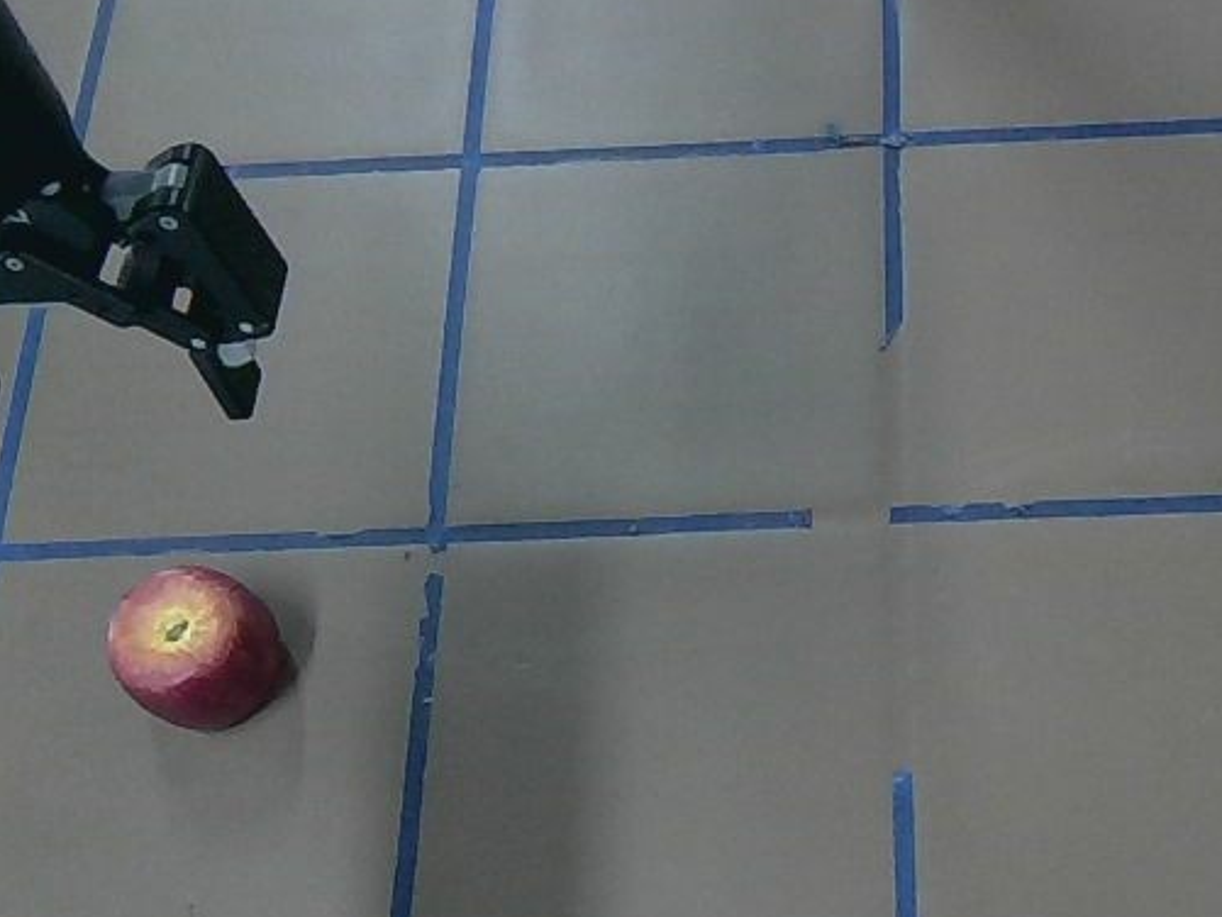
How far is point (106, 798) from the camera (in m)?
0.84
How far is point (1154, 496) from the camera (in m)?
0.88
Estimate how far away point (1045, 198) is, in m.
0.96
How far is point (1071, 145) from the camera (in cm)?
97.7
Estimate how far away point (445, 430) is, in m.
0.92
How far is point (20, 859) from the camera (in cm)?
83.3
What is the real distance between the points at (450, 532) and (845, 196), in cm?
29.2
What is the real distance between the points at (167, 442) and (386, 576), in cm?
15.5
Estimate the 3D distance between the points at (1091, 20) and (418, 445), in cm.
46.3
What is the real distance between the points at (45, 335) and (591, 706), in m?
0.39
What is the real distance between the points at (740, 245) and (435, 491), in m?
0.22
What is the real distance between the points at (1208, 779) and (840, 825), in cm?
17.9
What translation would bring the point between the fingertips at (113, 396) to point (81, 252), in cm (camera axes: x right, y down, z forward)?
2.5, -3.6, -7.8
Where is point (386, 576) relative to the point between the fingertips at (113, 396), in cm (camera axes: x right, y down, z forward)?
1.1, 6.8, 30.0
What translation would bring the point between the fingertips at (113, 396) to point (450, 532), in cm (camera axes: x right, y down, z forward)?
4.2, 4.6, 31.0
